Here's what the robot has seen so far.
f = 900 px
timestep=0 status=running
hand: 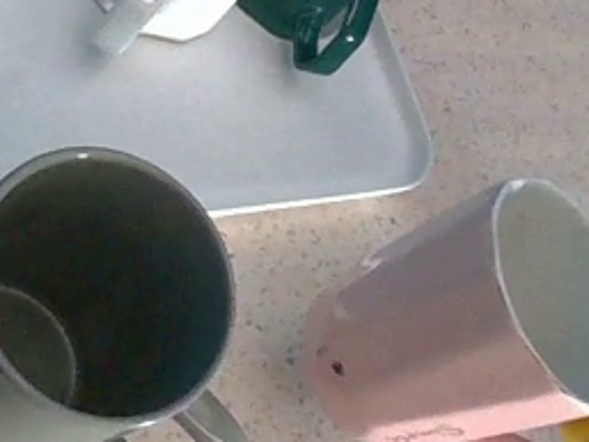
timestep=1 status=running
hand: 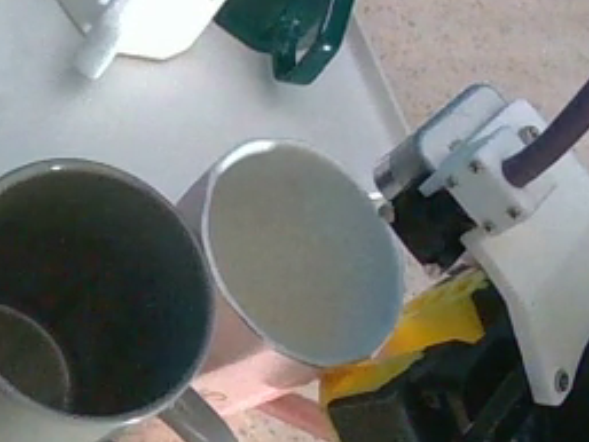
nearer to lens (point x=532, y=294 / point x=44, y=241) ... point x=532, y=294
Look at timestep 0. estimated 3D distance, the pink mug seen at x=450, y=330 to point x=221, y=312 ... 8.0 centimeters
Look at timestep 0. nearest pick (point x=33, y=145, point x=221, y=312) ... point x=221, y=312
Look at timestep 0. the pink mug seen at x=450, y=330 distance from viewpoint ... 29.5 centimeters
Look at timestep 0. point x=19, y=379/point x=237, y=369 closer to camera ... point x=19, y=379
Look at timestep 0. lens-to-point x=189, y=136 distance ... 42.1 centimeters
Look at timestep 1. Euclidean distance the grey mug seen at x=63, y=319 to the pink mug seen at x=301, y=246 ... 9.5 centimeters
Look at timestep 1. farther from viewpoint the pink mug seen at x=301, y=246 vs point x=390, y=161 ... the pink mug seen at x=301, y=246
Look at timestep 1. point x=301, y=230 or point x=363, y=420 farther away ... point x=301, y=230
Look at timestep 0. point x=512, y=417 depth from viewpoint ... 30.3 centimeters
